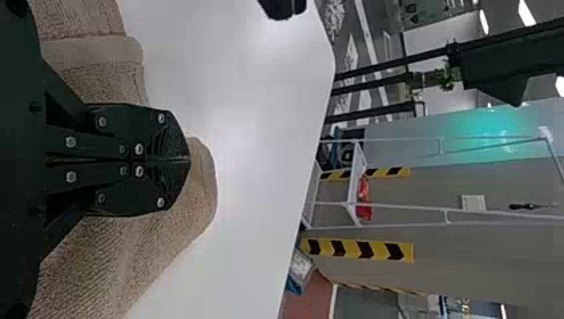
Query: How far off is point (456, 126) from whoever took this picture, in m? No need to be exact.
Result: 2.19 metres, roughly.
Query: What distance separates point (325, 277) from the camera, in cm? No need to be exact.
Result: It's 263 centimetres away.
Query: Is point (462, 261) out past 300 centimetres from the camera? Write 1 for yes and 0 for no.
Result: 0
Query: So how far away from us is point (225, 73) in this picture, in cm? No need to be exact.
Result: Roughly 34 centimetres from the viewpoint.
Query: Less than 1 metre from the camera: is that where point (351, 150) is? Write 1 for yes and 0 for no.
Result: 0
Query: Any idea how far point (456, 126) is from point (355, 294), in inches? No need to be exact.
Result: Around 89 inches.
